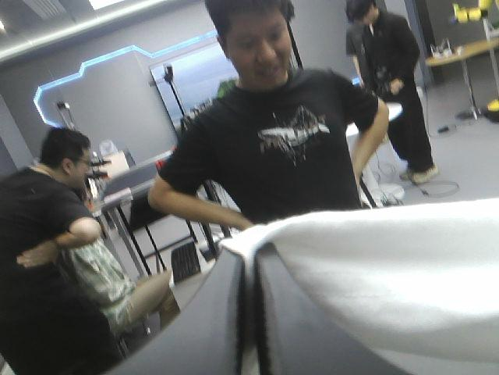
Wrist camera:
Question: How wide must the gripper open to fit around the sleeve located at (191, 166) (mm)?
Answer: 125 mm

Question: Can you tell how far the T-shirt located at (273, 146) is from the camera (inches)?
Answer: 36.9 in

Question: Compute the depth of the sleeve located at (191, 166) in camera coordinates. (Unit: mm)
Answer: 995 mm

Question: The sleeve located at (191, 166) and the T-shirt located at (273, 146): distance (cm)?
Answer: 22.1 cm

